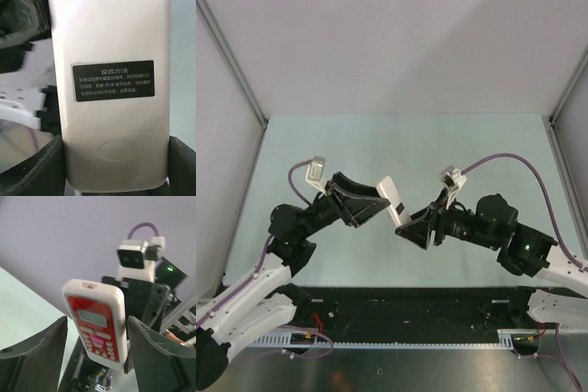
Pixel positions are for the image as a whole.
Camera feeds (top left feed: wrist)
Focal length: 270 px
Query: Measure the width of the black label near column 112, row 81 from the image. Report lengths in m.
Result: 0.016 metres
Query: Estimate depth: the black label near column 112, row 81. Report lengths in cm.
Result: 12.4 centimetres
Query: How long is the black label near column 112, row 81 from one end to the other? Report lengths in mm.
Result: 37 millimetres
